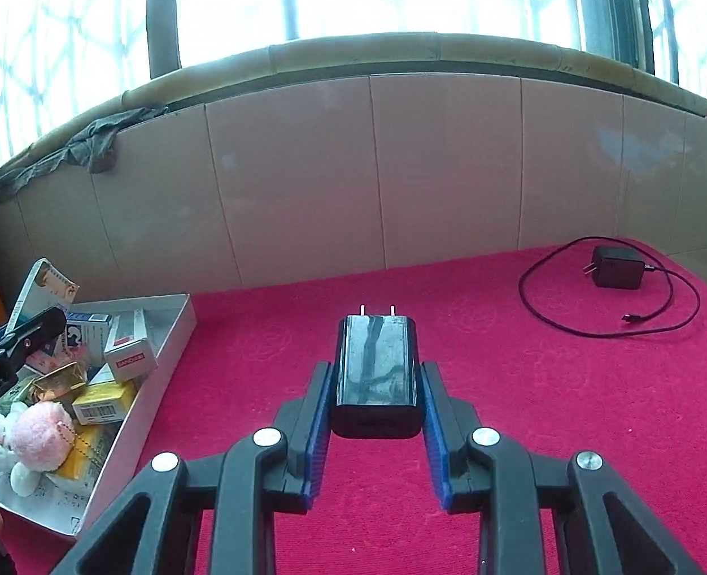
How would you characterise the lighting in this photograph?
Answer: Bright light enters through the windows at the top, which appear overexposed.
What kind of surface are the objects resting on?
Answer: A surface covered in pinkish-red fabric.
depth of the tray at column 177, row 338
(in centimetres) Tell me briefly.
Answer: Depth: 33.7 cm.
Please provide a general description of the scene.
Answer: A gripper holds a black plug adapter with two metal prongs above a surface covered in pinkish-red fabric. On the left is a white open box containing small cartons and a pink fluffy item, and on the right lies another black adapter with a cable. A tiled wall and bright windows are visible in the background.
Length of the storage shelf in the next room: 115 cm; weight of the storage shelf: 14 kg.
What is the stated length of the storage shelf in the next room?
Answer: The stated length of the storage shelf is 115 cm.
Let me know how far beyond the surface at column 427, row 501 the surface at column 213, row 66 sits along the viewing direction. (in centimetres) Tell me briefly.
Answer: It's 16.0 cm deeper.
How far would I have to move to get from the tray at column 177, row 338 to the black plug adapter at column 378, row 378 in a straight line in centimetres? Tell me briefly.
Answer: About 30.3 cm apart.
